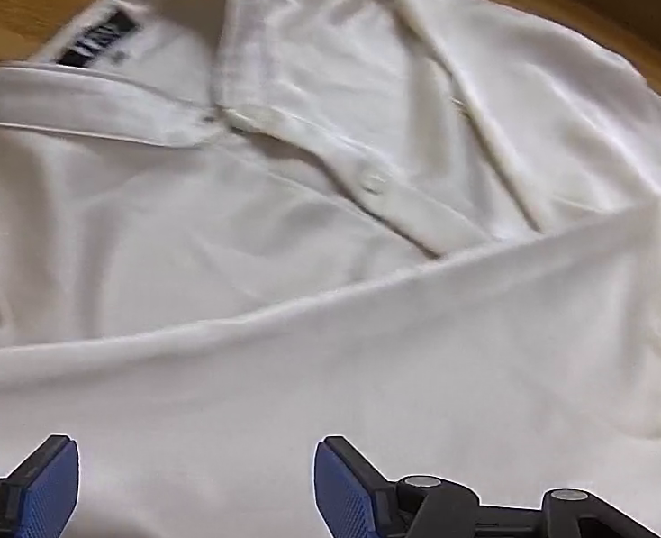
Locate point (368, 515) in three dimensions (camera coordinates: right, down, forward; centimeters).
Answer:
(0.7, 3.8, 10.0)

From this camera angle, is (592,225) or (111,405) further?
(592,225)

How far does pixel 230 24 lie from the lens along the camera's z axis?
0.311 metres

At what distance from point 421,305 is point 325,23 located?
0.183m

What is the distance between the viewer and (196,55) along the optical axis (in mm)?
324

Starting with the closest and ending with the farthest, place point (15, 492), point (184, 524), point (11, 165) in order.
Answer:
point (15, 492)
point (184, 524)
point (11, 165)

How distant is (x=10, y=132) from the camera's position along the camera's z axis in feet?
0.797

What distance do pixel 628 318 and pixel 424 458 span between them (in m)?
0.133

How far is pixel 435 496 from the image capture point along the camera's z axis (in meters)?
0.096

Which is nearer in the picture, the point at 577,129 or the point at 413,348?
the point at 413,348

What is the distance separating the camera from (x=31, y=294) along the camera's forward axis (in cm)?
22.1

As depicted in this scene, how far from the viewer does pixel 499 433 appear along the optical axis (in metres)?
0.248

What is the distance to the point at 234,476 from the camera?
0.209m

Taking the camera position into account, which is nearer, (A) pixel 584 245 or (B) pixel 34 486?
(B) pixel 34 486

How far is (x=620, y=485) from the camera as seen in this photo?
24.9 cm

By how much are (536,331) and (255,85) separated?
0.555 ft

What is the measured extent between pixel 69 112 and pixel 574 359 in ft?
0.762

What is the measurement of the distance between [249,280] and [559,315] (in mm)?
138

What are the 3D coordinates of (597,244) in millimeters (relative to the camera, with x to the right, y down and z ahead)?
(135, -12, 322)

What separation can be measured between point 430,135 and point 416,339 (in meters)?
0.116

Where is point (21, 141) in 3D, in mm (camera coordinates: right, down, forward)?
(-119, -51, 242)

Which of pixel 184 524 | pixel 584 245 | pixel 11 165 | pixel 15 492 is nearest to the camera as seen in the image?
pixel 15 492

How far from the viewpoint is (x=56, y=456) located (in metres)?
0.109
